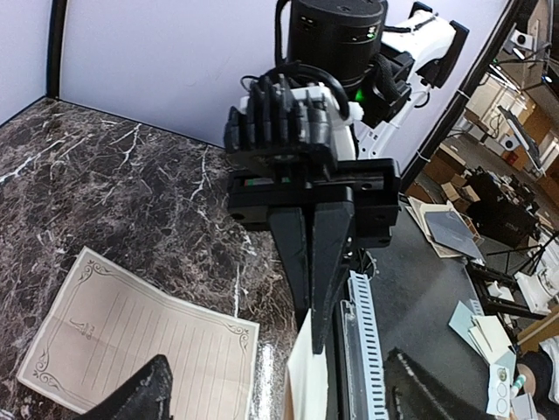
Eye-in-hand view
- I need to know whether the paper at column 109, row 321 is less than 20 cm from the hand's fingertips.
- No.
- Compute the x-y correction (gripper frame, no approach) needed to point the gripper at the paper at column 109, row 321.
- Left 19.2 cm, then down 15.0 cm.
